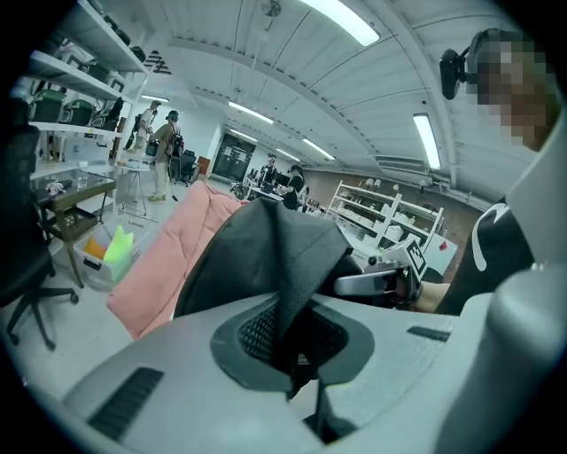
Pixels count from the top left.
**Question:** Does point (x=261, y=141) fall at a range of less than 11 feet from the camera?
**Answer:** no

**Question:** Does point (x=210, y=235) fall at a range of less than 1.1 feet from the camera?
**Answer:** no

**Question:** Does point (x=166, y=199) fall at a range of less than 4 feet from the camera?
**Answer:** no

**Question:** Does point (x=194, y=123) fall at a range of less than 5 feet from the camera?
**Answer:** no

